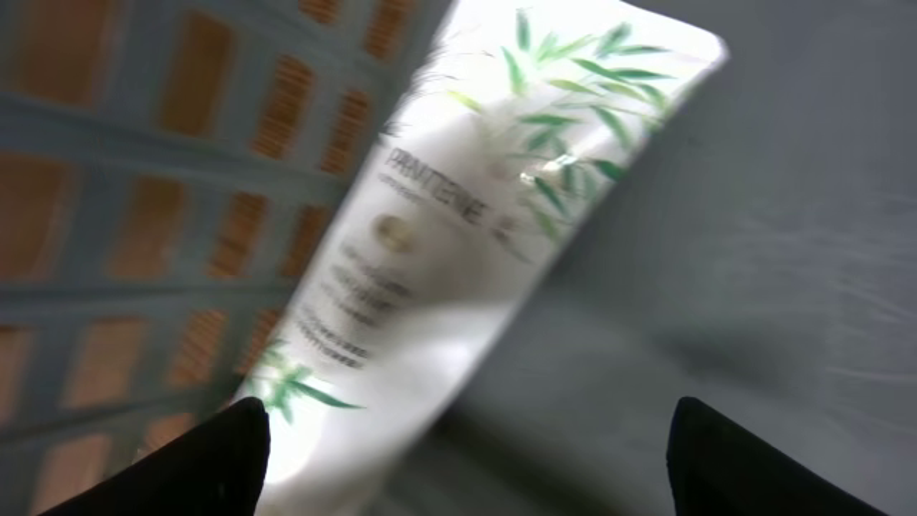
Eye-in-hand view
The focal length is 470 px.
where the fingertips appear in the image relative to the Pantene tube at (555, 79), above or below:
below
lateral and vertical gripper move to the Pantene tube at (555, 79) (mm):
right: 25, then up: 61
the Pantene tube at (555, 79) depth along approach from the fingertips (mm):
55
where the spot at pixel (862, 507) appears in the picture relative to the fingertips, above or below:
below
